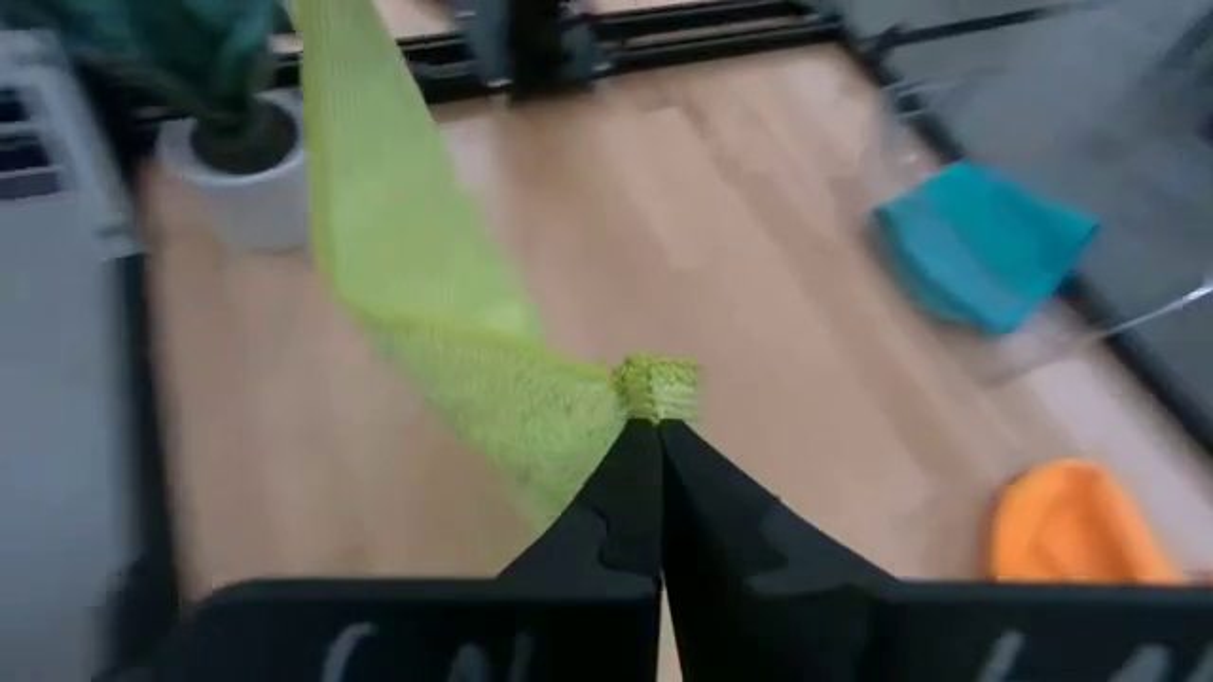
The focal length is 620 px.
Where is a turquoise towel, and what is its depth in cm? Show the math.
Location: (982, 245)
Opposite edges: (882, 207), (1058, 287)
Apparent size = sqrt((1058 - 882)**2 + (287 - 207)**2) = 193 px
True size ~ 17.0 cm
Distance from the camera = focal length * true size / apparent size = 620 * 17.0 / 193 = 54.6 cm
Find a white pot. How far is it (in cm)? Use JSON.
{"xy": [254, 201], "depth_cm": 42.0}
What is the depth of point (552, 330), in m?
0.470
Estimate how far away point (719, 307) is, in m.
0.503
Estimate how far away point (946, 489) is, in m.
0.450
